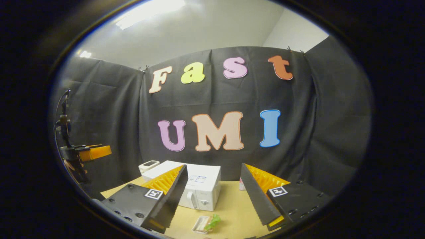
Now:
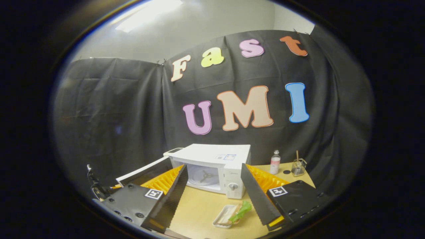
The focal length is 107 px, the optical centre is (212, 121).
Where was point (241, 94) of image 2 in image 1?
[216, 118]
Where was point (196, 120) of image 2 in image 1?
[170, 137]
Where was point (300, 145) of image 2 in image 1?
[269, 166]
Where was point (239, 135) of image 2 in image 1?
[210, 156]
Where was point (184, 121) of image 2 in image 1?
[158, 136]
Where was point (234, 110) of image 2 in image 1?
[207, 133]
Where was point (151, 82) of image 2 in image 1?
[129, 90]
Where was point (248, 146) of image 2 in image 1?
[218, 167]
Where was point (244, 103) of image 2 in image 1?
[217, 127]
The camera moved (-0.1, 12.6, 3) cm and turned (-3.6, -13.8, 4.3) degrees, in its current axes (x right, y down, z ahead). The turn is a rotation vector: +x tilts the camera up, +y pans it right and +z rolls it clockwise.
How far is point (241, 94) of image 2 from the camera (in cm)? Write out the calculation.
In image 1: (216, 118)
Lens distortion: too large to triangulate
Depth ≈ 69.3 cm
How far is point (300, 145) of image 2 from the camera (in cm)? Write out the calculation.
In image 1: (269, 166)
Lens distortion: too large to triangulate
Depth ≈ 54.5 cm
